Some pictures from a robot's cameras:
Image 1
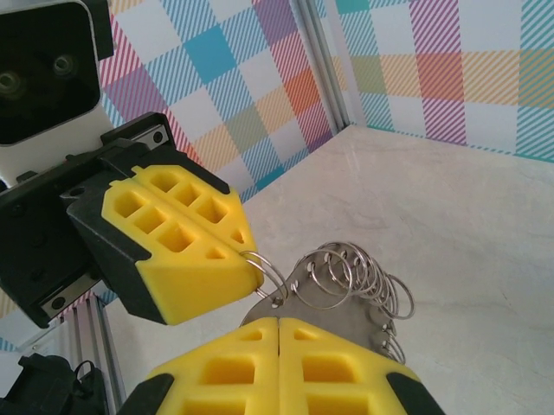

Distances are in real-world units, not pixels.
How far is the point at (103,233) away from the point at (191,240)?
Roughly 1.2 inches.
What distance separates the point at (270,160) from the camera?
About 33.6 inches from the camera.
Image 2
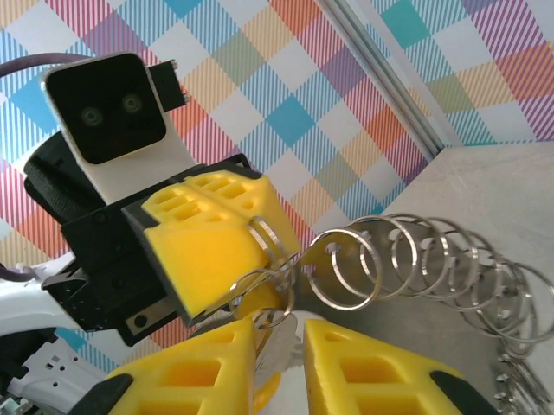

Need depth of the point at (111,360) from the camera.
Looks like 29.0 inches.
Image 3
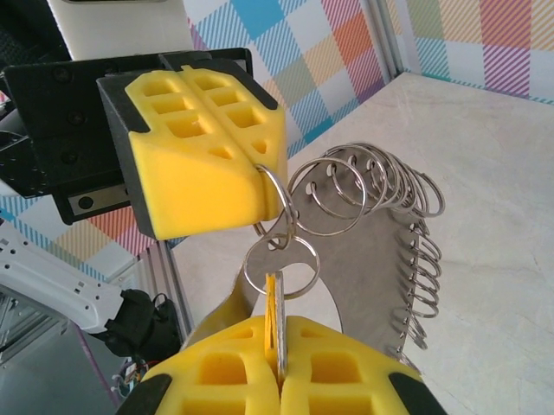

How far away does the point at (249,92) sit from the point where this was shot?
The point at (249,92) sits about 4.6 inches away.
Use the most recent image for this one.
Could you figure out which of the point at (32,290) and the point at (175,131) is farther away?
My answer is the point at (32,290).
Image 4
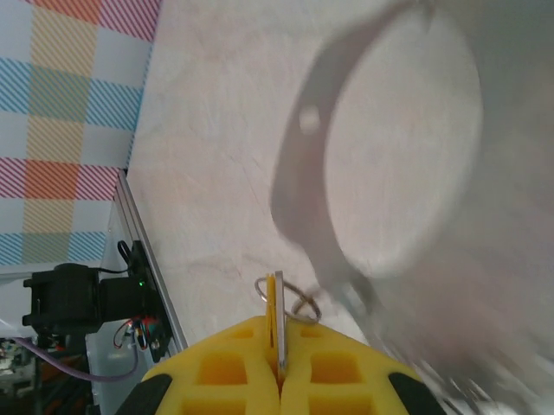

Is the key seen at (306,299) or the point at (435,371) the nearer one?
The closer one is the point at (435,371).
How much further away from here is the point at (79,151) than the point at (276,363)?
23.1 inches.
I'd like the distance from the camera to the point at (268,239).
Depth: 11.1 inches.
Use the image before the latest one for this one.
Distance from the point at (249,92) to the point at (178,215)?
Roughly 2.0 inches in a straight line.
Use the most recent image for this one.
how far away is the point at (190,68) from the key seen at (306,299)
12.9 inches or so.
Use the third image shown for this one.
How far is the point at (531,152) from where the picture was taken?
It's roughly 20.2 inches from the lens.
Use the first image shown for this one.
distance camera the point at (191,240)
The camera is 4.8 inches from the point at (191,240).
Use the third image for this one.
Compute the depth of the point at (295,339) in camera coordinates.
The point at (295,339) sits about 3.1 inches away.
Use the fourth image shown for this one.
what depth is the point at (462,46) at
The point at (462,46) sits about 6.3 inches away.
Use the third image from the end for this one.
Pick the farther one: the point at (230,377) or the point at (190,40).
The point at (190,40) is more distant.
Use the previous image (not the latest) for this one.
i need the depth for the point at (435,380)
I'd estimate 14.9 inches.
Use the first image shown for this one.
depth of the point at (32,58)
4.0 inches or so.
